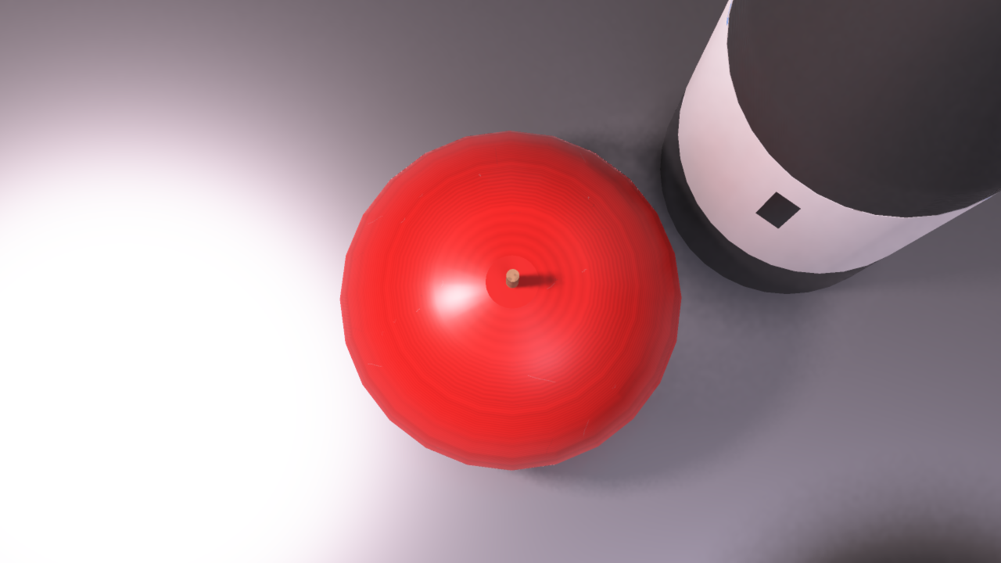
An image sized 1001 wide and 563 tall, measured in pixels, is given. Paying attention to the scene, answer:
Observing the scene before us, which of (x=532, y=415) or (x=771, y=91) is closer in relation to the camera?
(x=771, y=91)

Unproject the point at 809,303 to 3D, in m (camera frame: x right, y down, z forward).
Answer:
(0.074, 0.005, 0.395)

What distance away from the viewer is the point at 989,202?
0.398 m

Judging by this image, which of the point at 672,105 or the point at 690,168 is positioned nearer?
the point at 690,168

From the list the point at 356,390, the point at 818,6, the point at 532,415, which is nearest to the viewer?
the point at 818,6

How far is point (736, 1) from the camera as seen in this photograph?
0.907 feet

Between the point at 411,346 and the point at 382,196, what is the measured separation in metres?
0.036

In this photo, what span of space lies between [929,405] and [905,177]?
15.0cm

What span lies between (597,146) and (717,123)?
9.5cm

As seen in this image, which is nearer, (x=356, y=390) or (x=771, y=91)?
(x=771, y=91)

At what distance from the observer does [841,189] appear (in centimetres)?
27.1

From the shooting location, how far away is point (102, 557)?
15.23 inches

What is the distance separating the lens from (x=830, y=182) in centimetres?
27.0

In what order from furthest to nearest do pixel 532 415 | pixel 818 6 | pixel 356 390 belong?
pixel 356 390, pixel 532 415, pixel 818 6

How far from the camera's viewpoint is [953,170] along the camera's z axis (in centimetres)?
25.1

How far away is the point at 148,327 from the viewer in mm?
393

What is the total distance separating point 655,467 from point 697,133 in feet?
0.312

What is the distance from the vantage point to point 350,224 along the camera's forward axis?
396 millimetres

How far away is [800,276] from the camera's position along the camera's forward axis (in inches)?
14.28

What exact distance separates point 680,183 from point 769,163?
0.082 m

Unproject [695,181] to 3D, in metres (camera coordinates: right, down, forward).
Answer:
(0.041, -0.021, 0.348)

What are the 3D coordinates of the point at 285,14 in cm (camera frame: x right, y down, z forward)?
(-5.2, -6.5, 40.3)

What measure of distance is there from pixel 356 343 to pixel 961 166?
5.55 inches
